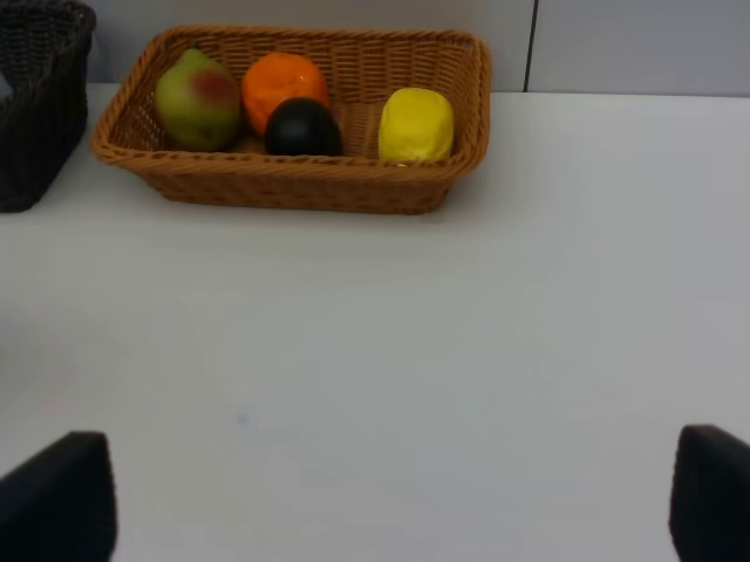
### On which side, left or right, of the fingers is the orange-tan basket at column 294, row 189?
left

